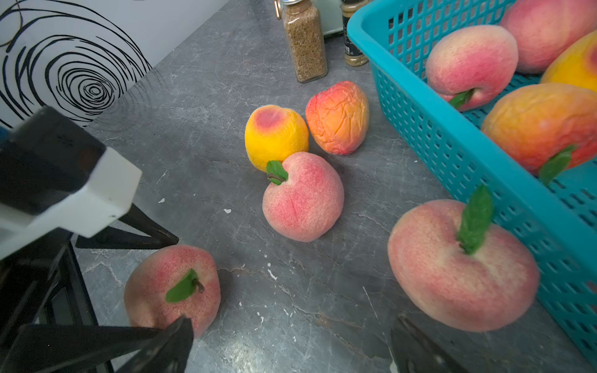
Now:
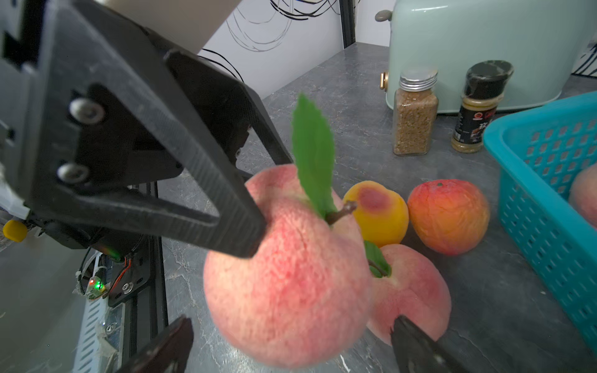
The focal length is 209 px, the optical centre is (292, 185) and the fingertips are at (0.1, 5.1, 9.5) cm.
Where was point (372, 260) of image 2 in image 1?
[272, 173]
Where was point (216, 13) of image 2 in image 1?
out of view
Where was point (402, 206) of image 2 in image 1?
[297, 119]
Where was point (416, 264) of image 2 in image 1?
[305, 160]
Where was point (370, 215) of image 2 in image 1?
[267, 134]
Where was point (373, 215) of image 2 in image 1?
[270, 133]
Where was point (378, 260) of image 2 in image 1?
[277, 171]
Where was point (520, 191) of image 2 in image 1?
[388, 80]
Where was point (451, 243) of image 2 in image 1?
[342, 141]
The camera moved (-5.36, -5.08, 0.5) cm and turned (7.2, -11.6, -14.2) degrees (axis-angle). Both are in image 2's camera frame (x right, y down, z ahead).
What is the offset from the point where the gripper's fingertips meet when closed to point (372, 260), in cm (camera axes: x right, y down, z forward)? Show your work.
Same point in image 1: (272, 173)
Lens distortion: small, but non-square pixels can throw off triangulation
Depth ~ 19.6 cm
Right of the camera ~ 7.5 cm
Down from the camera ~ 6.6 cm
Offset = (right, down, depth) - fingertips = (7.5, 6.6, 19.6) - (0.1, 5.1, 9.5) = (7.4, 1.5, 10.1) cm
If I closed now, would that point be between the fingertips? no
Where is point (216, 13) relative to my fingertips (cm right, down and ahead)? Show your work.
Same point in image 1: out of view, so can't triangulate
Depth ~ 10.8 cm
Right of the camera ~ -3.9 cm
Down from the camera ~ -8.3 cm
Offset = (right, down, depth) - fingertips = (-3.9, -8.3, 10.8) - (0.1, 5.1, 9.5) = (-4.0, -13.4, 1.3) cm
If I closed now, would that point be between the fingertips? no
